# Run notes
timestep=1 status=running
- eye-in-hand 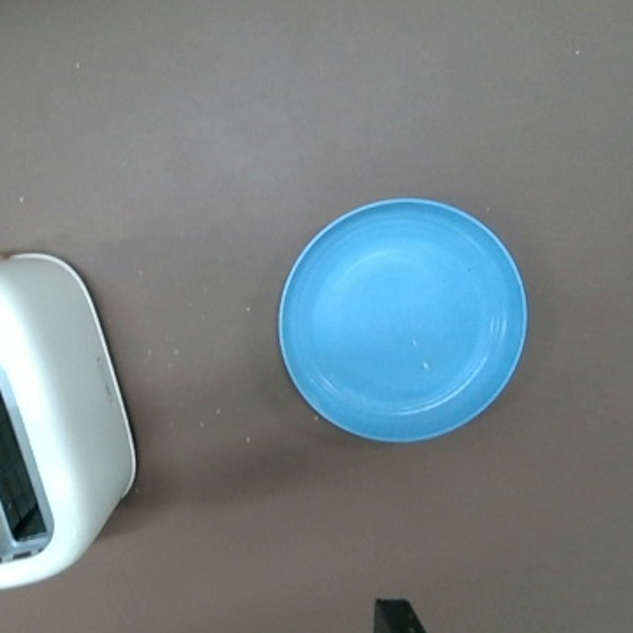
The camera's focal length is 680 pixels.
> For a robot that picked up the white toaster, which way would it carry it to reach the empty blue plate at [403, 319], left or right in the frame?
right
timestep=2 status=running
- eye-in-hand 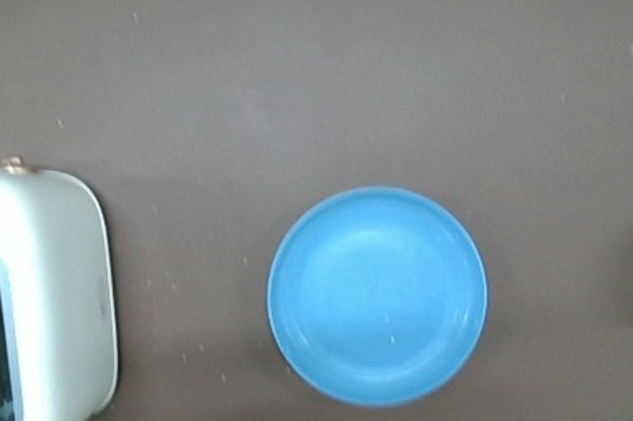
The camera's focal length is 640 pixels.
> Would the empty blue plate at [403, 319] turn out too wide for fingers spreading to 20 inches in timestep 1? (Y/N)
N
